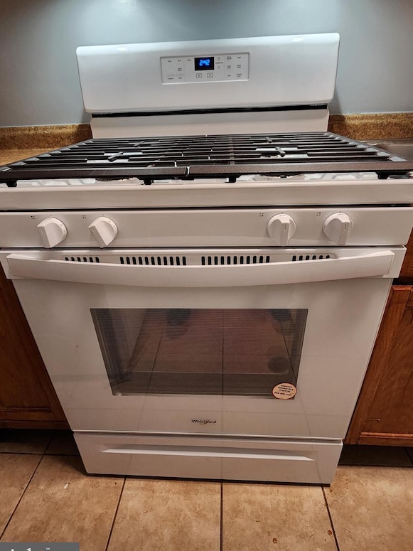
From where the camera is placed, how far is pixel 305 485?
97 centimetres

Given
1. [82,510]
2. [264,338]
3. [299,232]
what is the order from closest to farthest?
[299,232]
[264,338]
[82,510]

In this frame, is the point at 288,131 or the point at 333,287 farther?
the point at 288,131

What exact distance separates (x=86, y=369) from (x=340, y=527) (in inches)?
31.7

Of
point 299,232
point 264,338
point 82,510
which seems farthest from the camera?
point 82,510

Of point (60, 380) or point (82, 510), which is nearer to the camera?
point (60, 380)

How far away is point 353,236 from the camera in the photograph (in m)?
0.58

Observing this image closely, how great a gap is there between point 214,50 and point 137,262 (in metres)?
0.73

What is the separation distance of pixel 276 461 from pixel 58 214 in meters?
0.84

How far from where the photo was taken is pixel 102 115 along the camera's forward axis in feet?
3.47

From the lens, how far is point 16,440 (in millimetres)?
1144

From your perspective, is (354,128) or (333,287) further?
(354,128)

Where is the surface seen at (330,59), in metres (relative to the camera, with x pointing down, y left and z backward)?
(-0.63, -0.36, -0.93)

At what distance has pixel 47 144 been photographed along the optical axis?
1.18m

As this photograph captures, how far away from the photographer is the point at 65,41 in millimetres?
1057

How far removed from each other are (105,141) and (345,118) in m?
0.80

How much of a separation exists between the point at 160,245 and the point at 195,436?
1.85 ft

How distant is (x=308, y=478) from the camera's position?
3.09ft

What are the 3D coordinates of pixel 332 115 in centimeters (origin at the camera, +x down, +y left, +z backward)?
(-55, -43, -109)

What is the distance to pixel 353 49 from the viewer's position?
101 cm

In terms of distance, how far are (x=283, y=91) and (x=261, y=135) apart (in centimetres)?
14

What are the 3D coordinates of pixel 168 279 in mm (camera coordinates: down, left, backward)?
(8, 70, -600)

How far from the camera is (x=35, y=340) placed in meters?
0.78
